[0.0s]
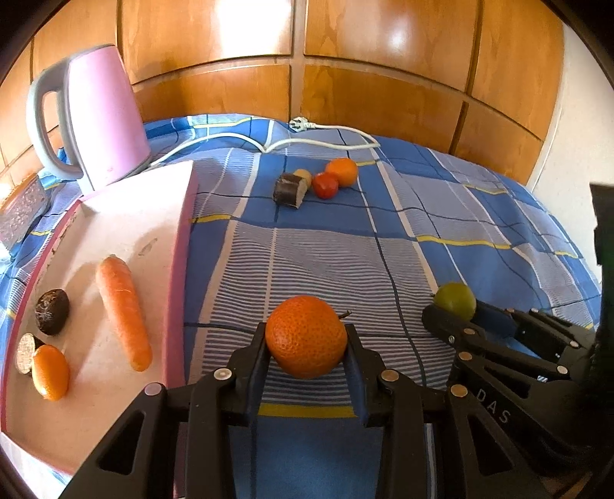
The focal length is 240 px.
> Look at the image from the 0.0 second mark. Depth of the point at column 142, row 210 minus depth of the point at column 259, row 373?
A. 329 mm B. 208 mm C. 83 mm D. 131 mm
D
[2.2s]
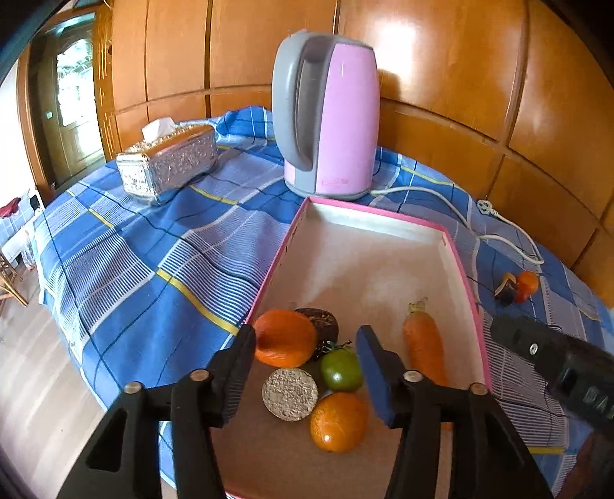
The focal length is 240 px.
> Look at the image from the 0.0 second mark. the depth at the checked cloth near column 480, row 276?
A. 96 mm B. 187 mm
B
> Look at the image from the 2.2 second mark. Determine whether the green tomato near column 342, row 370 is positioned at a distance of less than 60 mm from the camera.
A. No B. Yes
A
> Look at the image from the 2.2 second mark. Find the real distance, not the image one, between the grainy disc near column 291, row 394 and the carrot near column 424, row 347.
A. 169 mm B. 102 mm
B
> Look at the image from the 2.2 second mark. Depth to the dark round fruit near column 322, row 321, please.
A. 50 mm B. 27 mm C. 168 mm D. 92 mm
C
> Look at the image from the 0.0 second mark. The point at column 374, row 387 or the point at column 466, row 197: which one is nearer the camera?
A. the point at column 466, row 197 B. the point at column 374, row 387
B
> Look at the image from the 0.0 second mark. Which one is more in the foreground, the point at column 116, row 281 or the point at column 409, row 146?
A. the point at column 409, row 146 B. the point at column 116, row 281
B
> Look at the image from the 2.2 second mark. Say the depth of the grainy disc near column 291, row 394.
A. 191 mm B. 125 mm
B
